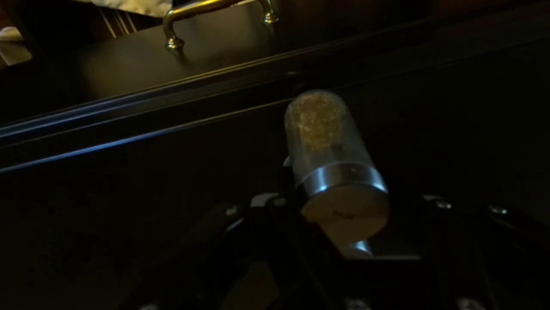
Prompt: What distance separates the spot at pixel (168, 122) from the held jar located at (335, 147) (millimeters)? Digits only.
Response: 132

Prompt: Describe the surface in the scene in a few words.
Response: A dark, dimly lit surface

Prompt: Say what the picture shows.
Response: In a dimly lit scene, a clear container with yellowish-brown contents and a metallic band is at a dark gripper, with a shiny metal handle on a dark panel behind it.

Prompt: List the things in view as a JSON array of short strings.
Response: ["clear container with yellowish-brown contents", "metal handle", "dark panel", "dark gripper"]

